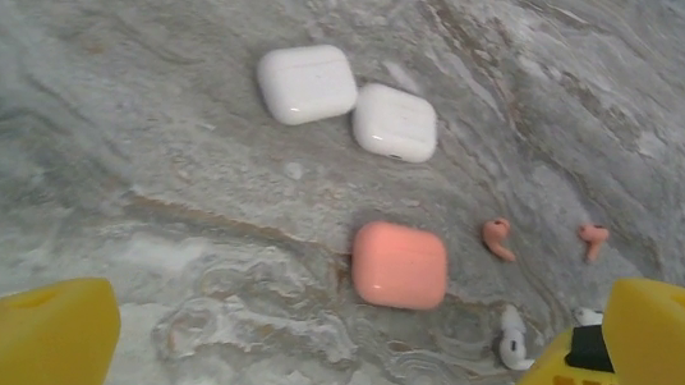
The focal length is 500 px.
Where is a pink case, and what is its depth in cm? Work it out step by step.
Position in the image: (399, 261)
Edge pixels: (394, 305), (405, 227)
Size in the image = sqrt((405 - 394)**2 + (305 - 227)**2) = 79 px
Real size ~ 4.3 cm
Distance from the camera = focal length * real size / size in the image = 500 * 4.3 / 79 = 27.2 cm
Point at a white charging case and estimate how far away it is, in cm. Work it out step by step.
Position in the image: (308, 82)
Edge pixels: (299, 47), (315, 119)
Size in the image = sqrt((315 - 299)**2 + (119 - 47)**2) = 74 px
Real size ~ 4.3 cm
Distance from the camera = focal length * real size / size in the image = 500 * 4.3 / 74 = 29.1 cm
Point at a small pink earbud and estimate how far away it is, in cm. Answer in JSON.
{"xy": [495, 229], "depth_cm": 33.3}
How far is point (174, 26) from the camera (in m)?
0.276
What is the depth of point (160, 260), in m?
0.231
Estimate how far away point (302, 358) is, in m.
0.249
